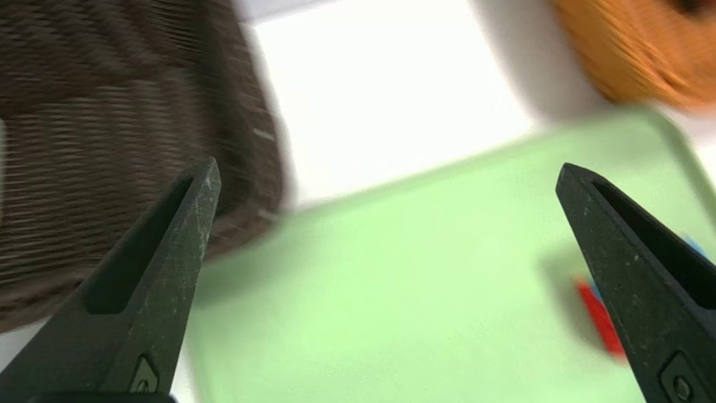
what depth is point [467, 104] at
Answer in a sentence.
From where the picture was taken, point [467, 104] is about 36.0 cm away.
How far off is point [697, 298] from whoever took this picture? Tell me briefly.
The depth of point [697, 298] is 8.3 cm.
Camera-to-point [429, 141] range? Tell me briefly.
Judging by eye, point [429, 141] is 34.9 cm from the camera.
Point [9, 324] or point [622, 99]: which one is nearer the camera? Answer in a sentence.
Between point [9, 324] and point [622, 99], the lens is nearest to point [9, 324].
